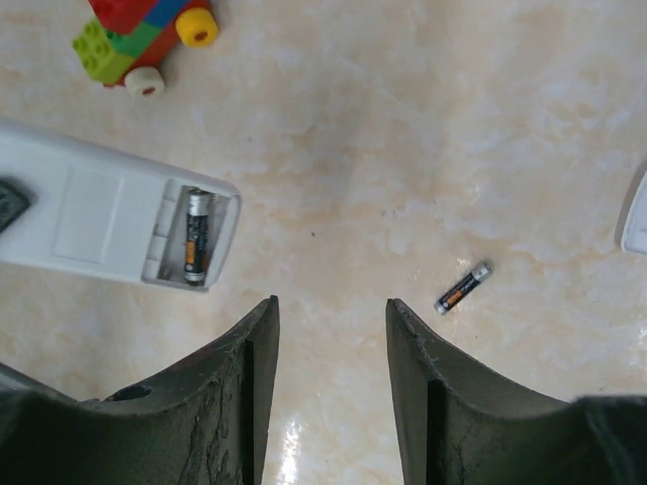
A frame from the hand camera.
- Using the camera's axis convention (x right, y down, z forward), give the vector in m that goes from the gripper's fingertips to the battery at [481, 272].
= [0.088, -0.004, 0.119]
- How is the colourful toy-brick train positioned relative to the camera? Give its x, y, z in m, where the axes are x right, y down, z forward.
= [-0.142, -0.145, 0.293]
